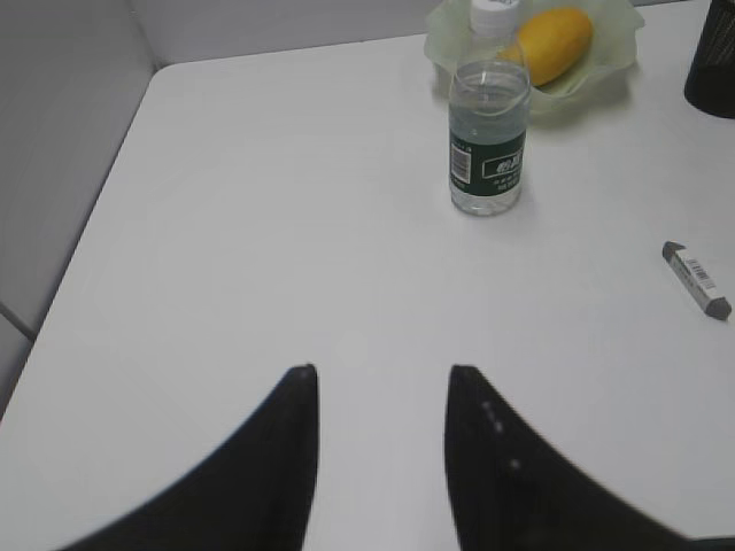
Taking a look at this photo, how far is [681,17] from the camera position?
2.086 ft

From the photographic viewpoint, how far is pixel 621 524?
0.216 feet

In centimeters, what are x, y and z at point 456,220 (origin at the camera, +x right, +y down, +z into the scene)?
(7.5, -2.9, 47.3)

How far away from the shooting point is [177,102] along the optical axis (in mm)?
646

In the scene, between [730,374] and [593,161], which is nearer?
[730,374]

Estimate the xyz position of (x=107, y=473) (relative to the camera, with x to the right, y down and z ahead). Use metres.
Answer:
(-0.166, 0.139, 0.364)

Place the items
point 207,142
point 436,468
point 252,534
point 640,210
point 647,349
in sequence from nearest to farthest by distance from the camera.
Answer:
1. point 252,534
2. point 436,468
3. point 647,349
4. point 640,210
5. point 207,142

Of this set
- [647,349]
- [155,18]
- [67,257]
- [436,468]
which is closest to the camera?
[436,468]

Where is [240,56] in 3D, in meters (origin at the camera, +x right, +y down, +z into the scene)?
(-0.156, -0.244, 0.699)

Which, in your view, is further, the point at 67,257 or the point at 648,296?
the point at 67,257

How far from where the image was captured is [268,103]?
62.4cm

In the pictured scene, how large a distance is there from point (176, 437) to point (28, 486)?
0.096 meters

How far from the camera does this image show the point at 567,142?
20.47 inches

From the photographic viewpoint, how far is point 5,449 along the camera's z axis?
1.257 ft

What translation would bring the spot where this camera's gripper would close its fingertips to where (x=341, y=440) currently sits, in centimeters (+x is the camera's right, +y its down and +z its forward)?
(-1.9, 8.2, 23.9)

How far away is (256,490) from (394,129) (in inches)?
20.45

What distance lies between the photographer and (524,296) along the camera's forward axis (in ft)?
1.358

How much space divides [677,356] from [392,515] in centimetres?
20.9

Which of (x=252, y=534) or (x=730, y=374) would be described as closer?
(x=252, y=534)

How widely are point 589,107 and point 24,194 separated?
0.505m

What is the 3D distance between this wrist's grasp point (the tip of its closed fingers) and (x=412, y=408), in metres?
0.257

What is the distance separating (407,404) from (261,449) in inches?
11.67

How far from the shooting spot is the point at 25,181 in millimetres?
451

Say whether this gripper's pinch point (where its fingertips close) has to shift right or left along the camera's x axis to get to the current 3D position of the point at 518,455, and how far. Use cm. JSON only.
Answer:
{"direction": "right", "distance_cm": 1.9}

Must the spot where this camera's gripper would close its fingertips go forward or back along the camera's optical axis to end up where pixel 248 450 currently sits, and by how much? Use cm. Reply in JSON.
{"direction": "back", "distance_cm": 3.6}

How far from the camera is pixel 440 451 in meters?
0.346

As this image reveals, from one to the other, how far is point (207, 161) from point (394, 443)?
0.350 metres
